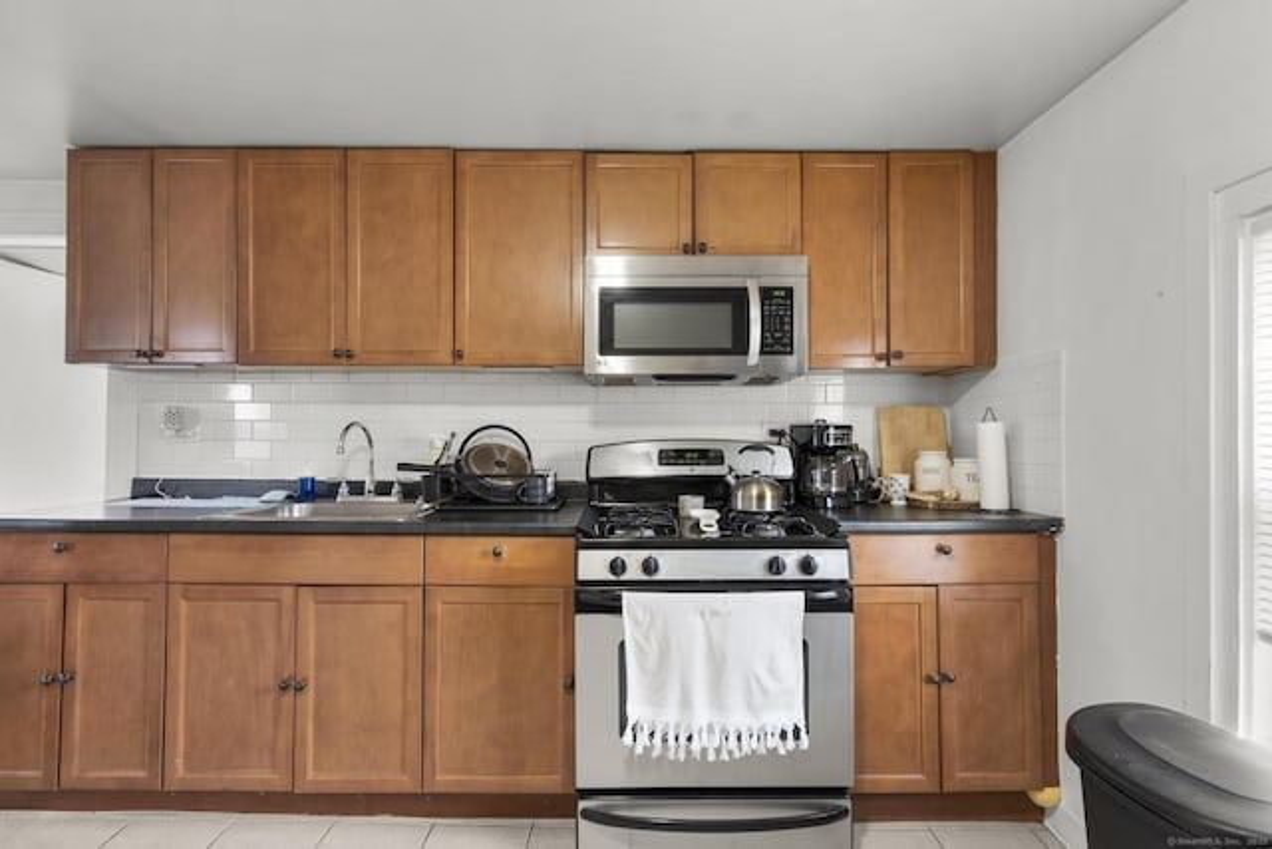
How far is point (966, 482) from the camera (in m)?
2.707
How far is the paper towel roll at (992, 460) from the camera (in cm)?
254.3
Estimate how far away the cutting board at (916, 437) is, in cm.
298.2
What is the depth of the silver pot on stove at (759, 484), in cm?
240.8
